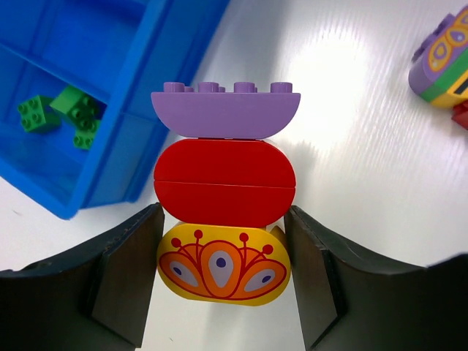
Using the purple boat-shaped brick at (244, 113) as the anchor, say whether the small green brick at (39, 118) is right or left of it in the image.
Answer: Left.
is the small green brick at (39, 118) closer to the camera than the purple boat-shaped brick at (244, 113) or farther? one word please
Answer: Farther.
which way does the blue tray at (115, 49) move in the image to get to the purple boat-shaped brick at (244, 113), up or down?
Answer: Down.
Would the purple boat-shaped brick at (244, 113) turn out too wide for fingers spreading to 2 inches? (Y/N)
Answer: N.
